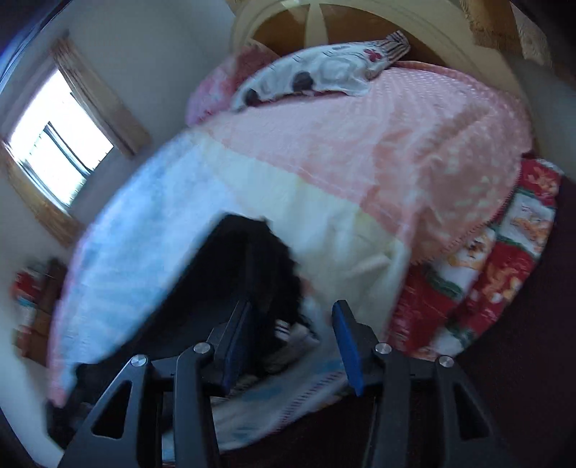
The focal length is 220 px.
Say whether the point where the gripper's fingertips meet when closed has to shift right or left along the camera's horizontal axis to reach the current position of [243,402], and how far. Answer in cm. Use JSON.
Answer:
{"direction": "left", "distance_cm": 3.4}

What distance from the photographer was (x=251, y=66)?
0.833m

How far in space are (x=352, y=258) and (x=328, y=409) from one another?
4.23 inches

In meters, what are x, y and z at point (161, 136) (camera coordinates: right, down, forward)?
(-1.298, -1.121, 1.754)

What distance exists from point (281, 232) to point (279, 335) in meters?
0.088

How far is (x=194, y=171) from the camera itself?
0.532 m

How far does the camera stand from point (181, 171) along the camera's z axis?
0.591m

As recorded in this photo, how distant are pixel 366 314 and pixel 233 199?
0.228m

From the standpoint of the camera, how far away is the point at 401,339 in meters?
0.124

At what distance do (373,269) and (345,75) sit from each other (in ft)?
1.489

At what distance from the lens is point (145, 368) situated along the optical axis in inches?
2.23

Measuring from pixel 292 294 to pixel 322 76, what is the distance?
513mm

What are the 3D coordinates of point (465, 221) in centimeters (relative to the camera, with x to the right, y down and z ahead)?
(14.6, -2.2, 14.0)

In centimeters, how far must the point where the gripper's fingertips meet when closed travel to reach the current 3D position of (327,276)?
2.9

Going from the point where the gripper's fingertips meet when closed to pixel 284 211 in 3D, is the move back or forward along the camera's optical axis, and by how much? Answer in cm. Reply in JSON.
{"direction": "forward", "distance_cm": 6.9}

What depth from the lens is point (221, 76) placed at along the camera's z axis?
80.2cm

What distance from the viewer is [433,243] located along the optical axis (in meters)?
0.132

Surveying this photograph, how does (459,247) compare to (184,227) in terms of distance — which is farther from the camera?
(184,227)

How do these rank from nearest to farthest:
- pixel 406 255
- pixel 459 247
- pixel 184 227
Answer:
pixel 406 255, pixel 459 247, pixel 184 227

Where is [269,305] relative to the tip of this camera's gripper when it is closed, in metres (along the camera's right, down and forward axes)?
(-0.012, -0.005, -0.011)

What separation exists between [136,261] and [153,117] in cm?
204.6

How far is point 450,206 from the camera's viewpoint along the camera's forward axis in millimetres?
139

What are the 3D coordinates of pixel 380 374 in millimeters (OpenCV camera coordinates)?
(31, 43, 62)

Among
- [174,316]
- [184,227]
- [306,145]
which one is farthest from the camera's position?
[184,227]

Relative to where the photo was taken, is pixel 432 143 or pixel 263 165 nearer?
pixel 432 143

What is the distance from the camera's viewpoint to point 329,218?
6.19 inches

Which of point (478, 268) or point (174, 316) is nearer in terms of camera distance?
point (478, 268)
